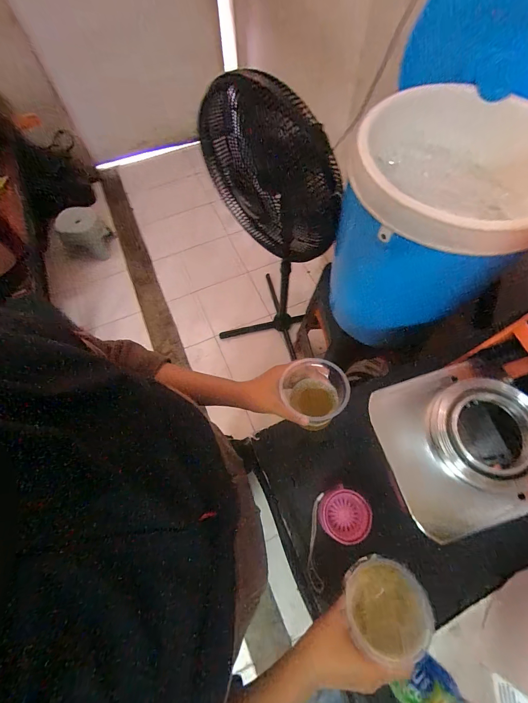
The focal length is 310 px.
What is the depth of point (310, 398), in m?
0.405
